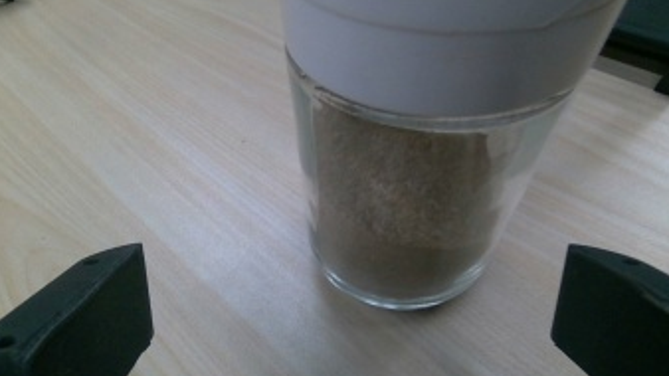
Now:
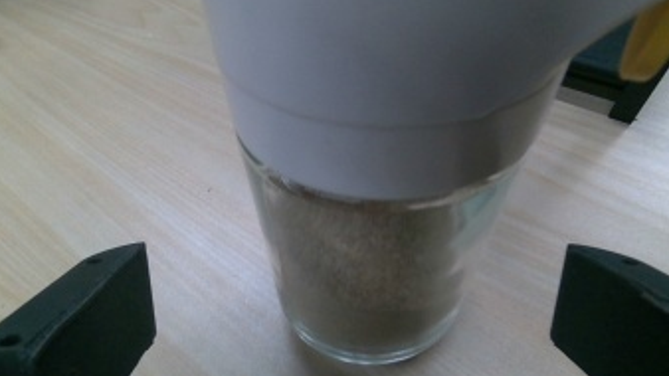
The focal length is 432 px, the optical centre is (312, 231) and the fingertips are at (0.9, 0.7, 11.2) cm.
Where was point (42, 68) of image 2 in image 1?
[82, 18]
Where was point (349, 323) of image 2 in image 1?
[381, 260]
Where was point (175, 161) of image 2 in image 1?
[210, 112]
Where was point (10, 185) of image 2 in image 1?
[51, 127]
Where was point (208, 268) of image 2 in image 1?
[239, 213]
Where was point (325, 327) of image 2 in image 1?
[356, 266]
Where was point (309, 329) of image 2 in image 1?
[339, 269]
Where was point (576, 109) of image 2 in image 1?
[621, 82]
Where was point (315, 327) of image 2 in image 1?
[346, 267]
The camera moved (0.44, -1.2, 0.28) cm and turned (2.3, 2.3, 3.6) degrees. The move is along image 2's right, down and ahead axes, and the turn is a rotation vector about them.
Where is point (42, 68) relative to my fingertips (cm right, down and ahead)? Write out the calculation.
Match in image 1: (82, 18)
Lens distortion: small
Corrected for the turn = (82, 18) rotated by (-2.3, -2.3, -3.6) degrees = (51, 50)
Disparity in y = 50 - 68 = -18 px
Pixels from centre = 50 - 231 = -181 px
Depth = (focal length * move down - pixels from centre * move ahead) / disparity = (432 * (-1.2) - (-181) * 0.28) / (-18) = (-518.4 - (-50.68)) / (-18) = -467.72 / (-18) = 26.0 cm
Right of the camera ~ -16.4 cm
Down from the camera ~ -9.9 cm
From the fingertips = (right, down, depth) - fingertips = (-16.4, -9.9, 26.0) - (0.9, 0.7, 11.2) = (-17.3, -10.6, 14.8) cm
Between the fingers? no
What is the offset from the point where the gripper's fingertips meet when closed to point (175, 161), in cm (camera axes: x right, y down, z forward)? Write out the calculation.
Match in image 1: (210, 112)
Lens distortion: small
Corrected for the turn = (210, 112) rotated by (-2.3, -2.3, -3.6) degrees = (186, 136)
Disparity in y = 136 - 161 = -25 px
Pixels from centre = 136 - 231 = -95 px
Depth = (focal length * move down - pixels from centre * move ahead) / disparity = (432 * (-1.2) - (-95) * 0.28) / (-25) = (-518.4 - (-26.6)) / (-25) = -491.8 / (-25) = 19.7 cm
Right of the camera = (x - centre x) * depth / focal length = (175 - 312) * 19.7 / 432 = -6.2 cm
Down from the camera = (y - centre y) * depth / focal length = (161 - 231) * 19.7 / 432 = -3.2 cm
From the fingertips = (right, down, depth) - fingertips = (-6.2, -3.2, 19.7) - (0.9, 0.7, 11.2) = (-7.1, -3.9, 8.5) cm
Between the fingers? no
